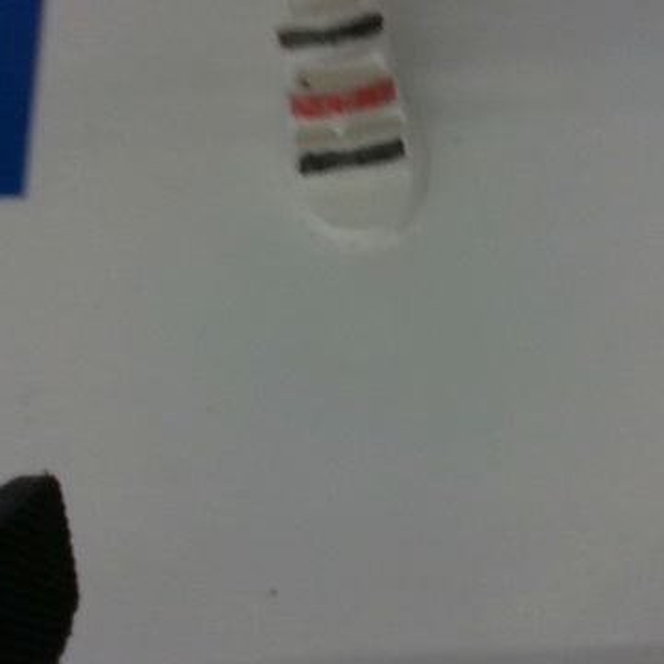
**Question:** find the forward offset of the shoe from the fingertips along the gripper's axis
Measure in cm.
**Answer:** 21.3 centimeters

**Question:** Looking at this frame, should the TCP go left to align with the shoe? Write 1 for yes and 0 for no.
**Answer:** 1

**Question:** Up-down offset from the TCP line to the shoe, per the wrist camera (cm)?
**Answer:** up by 3.7 centimeters

